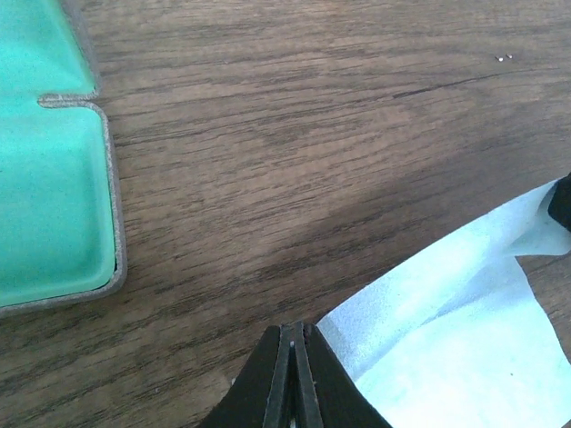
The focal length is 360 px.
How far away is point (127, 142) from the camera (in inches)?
5.48

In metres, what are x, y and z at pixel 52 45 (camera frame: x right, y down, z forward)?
(-0.063, -0.046, 0.097)

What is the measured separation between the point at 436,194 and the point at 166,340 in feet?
0.432

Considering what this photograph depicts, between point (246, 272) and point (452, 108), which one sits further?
point (452, 108)

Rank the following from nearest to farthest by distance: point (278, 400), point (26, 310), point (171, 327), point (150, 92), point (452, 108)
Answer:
point (278, 400) → point (26, 310) → point (171, 327) → point (150, 92) → point (452, 108)

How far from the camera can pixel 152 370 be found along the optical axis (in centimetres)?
11.9

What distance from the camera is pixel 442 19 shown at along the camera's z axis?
20.2 centimetres

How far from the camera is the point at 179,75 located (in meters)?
0.153

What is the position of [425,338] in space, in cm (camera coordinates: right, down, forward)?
(5.9, 5.2, 14.8)

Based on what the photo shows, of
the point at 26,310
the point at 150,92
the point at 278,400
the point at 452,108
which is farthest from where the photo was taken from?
the point at 452,108

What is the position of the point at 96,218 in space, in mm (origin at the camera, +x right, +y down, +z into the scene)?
(-67, 2, 126)

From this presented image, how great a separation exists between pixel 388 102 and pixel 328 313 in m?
0.108

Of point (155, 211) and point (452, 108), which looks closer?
point (155, 211)

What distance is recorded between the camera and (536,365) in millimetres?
155

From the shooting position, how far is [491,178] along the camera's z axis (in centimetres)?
17.7

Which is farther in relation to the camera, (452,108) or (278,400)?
(452,108)

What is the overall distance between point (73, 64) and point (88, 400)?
0.340 feet

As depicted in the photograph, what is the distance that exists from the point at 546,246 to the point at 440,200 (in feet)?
0.153

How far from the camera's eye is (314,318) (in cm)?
13.7

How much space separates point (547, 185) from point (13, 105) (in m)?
0.184

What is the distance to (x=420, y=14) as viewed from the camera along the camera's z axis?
0.199 meters

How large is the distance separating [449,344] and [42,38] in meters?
0.177

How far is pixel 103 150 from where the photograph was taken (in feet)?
0.392
